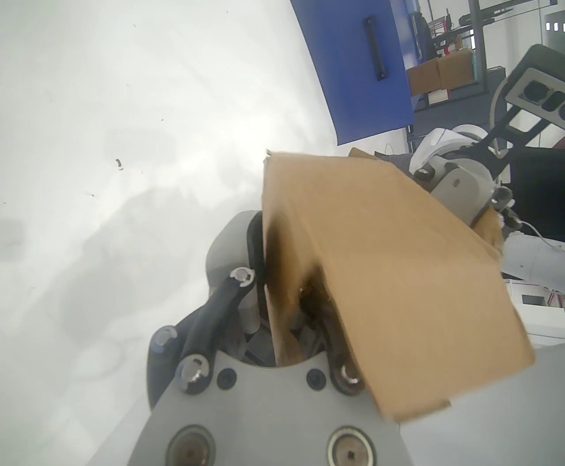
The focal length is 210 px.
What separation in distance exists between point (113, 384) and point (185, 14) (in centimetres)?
47.3

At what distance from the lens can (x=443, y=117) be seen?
1.415 metres

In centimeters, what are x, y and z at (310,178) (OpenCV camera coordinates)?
(1.7, -2.6, 10.1)

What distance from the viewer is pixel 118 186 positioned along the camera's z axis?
22.1cm

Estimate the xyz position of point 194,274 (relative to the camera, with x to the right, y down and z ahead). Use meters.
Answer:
(-0.108, 0.057, 0.285)

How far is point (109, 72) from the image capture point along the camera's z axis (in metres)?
0.211

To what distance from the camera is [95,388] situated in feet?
0.657

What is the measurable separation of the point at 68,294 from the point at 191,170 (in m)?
0.190

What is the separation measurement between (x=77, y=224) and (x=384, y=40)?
2.232ft

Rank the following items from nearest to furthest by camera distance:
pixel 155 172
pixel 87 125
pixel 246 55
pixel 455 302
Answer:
pixel 455 302 → pixel 87 125 → pixel 155 172 → pixel 246 55

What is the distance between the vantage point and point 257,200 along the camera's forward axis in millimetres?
371

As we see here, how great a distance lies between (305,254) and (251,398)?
0.046m

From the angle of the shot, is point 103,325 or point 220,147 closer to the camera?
point 103,325

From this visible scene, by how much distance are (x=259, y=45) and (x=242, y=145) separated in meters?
0.208

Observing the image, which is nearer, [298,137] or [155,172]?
[155,172]

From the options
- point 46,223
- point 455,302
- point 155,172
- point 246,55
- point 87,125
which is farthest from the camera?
point 246,55

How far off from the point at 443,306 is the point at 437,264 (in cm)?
1.6

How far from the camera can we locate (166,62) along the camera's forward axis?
256mm

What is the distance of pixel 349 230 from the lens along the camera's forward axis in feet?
0.264

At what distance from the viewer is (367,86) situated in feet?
1.718

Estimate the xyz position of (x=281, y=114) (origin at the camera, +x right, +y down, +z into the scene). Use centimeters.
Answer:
(1.5, -23.6, 42.2)

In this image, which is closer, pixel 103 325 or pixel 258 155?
pixel 103 325

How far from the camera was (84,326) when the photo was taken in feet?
0.647
